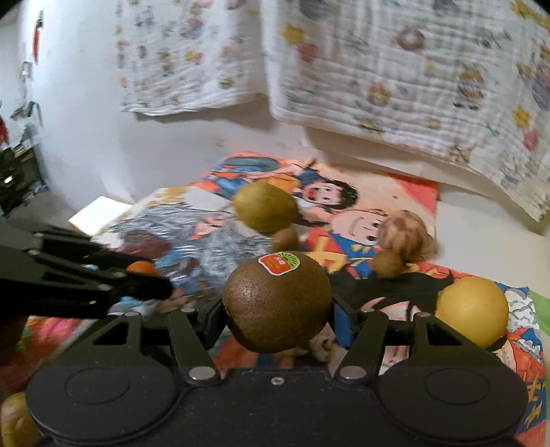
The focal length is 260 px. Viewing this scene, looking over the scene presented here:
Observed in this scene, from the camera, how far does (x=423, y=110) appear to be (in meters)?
0.253

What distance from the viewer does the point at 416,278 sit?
214 millimetres

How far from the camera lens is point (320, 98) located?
0.949 feet

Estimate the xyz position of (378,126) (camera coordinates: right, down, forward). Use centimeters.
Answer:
(12.9, -14.2, 29.3)

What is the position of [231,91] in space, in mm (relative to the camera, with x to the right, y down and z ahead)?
(-76, -236, 365)

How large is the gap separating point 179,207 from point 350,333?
0.292 m

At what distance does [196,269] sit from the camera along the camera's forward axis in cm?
24.1

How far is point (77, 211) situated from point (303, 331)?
2.428m

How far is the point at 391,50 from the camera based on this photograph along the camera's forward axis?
0.229 meters

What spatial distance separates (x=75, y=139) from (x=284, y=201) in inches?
54.38

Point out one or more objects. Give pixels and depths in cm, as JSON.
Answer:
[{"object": "brown kiwi", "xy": [277, 303], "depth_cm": 11.0}, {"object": "cartoon poster", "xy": [347, 220], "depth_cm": 30.0}, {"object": "yellow lemon", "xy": [471, 314], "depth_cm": 13.5}]

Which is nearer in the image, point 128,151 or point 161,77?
point 161,77

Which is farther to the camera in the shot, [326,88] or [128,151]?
[128,151]

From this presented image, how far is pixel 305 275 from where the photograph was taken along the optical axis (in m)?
0.119

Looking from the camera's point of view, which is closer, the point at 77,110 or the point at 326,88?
the point at 326,88

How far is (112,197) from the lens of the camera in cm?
100.9

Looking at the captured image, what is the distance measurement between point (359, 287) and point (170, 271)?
178mm

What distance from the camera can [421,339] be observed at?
0.221 ft
